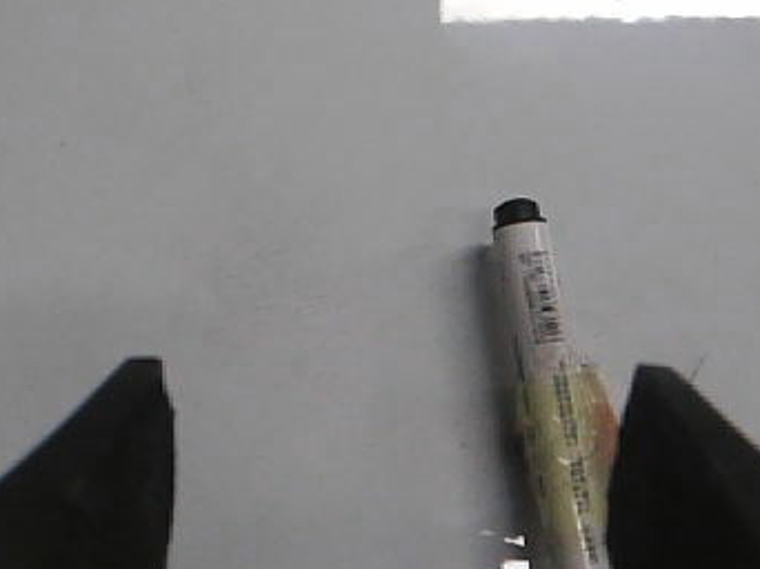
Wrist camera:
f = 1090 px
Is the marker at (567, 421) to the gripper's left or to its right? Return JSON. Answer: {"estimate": "right"}
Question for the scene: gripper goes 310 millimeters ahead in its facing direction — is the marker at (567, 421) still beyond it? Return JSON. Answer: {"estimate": false}
